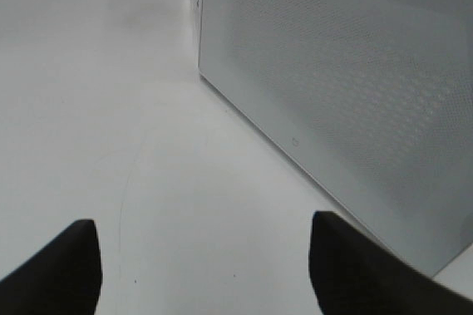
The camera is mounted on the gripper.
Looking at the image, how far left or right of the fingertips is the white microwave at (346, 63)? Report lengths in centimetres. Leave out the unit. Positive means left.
-12
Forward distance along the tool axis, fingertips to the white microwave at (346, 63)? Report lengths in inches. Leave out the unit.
9
